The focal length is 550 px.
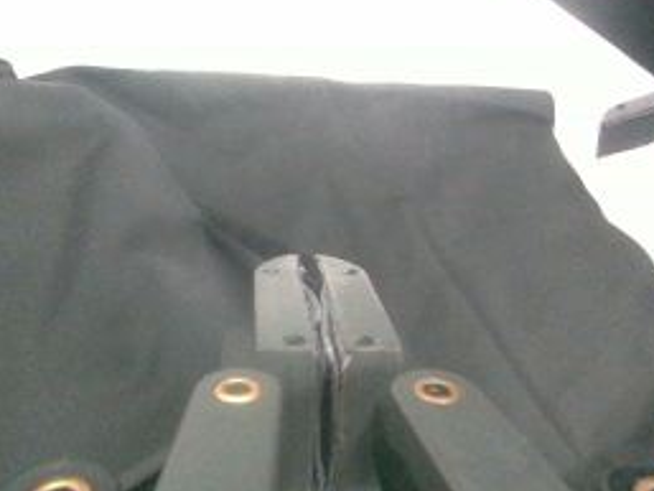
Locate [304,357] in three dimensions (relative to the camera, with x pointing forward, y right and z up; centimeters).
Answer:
(8.2, -0.4, -1.7)

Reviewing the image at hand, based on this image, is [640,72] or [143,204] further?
[640,72]

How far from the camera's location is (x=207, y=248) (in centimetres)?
17.2

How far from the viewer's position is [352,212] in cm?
21.0

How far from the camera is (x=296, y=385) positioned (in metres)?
0.082

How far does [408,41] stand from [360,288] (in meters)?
0.232

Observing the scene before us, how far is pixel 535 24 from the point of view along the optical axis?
0.380 metres

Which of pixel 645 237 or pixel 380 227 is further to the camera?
pixel 645 237

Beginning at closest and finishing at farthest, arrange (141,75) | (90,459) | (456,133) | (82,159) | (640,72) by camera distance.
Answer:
(90,459), (82,159), (141,75), (456,133), (640,72)

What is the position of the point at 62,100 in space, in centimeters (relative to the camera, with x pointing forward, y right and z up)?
(17.7, -8.9, 4.9)

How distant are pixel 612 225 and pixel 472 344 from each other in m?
0.114

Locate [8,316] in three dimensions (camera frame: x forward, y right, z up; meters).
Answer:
(0.133, -0.082, -0.018)

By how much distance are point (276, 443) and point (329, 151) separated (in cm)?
17.1

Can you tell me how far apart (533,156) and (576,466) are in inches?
5.65

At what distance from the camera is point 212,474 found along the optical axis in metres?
0.056

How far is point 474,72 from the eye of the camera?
1.018ft

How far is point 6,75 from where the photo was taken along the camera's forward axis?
0.567ft

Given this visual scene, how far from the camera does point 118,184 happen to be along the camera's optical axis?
0.170 meters

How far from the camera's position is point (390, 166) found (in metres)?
0.234

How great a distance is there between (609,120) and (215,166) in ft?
0.584

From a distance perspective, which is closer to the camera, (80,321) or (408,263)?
(80,321)

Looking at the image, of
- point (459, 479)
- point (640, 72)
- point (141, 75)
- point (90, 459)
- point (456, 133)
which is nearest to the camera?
point (459, 479)

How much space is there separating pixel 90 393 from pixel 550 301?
17.9 centimetres
